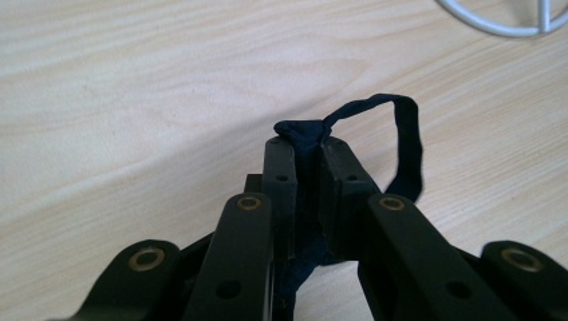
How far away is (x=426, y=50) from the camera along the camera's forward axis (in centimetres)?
17.5

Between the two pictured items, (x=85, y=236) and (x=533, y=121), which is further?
(x=533, y=121)

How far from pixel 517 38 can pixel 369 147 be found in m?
0.130

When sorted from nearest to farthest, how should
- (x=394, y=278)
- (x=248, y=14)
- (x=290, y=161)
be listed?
(x=394, y=278) < (x=290, y=161) < (x=248, y=14)

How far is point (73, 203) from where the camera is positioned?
134 mm

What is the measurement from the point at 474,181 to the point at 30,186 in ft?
0.749

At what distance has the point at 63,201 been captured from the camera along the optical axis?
13.3cm

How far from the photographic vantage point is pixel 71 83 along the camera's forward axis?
14.2 centimetres

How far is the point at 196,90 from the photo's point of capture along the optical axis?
0.494 ft

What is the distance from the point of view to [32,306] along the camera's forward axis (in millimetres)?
125

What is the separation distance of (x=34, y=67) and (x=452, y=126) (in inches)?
8.79

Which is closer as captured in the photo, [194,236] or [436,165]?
[194,236]

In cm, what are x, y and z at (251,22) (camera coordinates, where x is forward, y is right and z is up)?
(16.1, -1.8, 7.7)

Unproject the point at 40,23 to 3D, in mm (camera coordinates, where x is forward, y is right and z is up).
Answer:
(144, -122, 69)

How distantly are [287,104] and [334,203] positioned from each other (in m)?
0.085

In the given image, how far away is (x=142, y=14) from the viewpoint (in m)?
0.153

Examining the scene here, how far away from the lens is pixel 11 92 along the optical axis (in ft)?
0.451

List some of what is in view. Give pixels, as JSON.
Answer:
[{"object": "thin dark navy fabric band", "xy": [403, 142]}]
